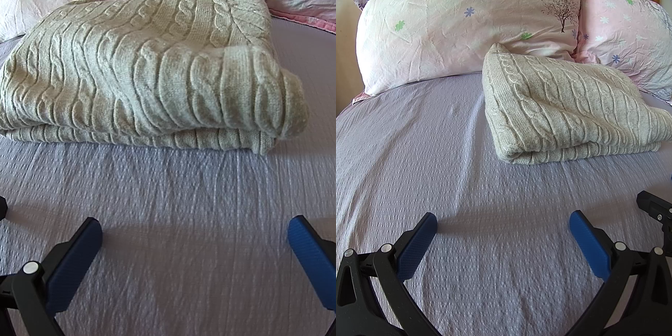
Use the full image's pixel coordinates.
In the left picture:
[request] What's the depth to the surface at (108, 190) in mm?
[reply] 147 mm
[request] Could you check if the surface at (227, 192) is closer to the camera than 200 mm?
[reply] yes
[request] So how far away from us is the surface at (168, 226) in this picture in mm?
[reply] 131 mm
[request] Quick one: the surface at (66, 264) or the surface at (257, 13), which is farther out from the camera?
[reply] the surface at (257, 13)
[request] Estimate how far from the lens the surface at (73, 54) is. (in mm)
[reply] 127 mm
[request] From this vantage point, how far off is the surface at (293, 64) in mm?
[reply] 211 mm
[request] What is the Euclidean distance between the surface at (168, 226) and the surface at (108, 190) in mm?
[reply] 46 mm
